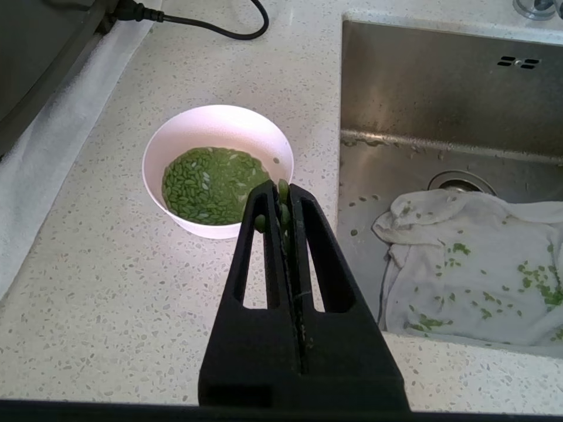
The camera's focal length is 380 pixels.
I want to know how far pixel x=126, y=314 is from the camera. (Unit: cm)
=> It's roughly 27.3 cm from the lens.
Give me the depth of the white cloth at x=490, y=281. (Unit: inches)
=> It's 21.2 in away.
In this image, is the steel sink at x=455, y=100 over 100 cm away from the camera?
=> No
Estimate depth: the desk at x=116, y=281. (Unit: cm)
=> Depth: 28.5 cm.
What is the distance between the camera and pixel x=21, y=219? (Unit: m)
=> 0.292 m.
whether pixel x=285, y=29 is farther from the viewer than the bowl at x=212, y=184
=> Yes
